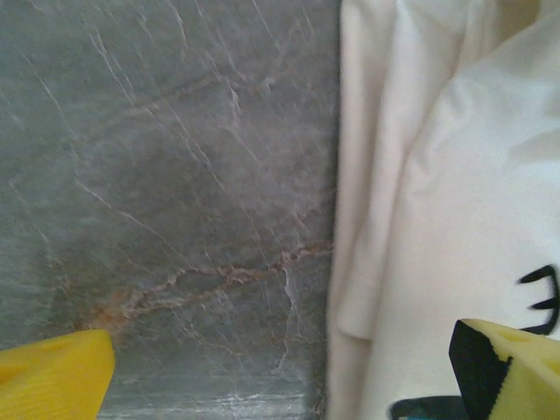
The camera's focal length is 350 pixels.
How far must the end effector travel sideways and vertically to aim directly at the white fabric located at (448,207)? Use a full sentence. To point right at the white fabric located at (448,207), I need to shift 6.4 centimeters right and 1.6 centimeters up.
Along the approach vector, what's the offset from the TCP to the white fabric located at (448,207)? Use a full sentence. Looking down the gripper's axis, the fingertips are behind the white fabric located at (448,207) by 5.1 centimeters.
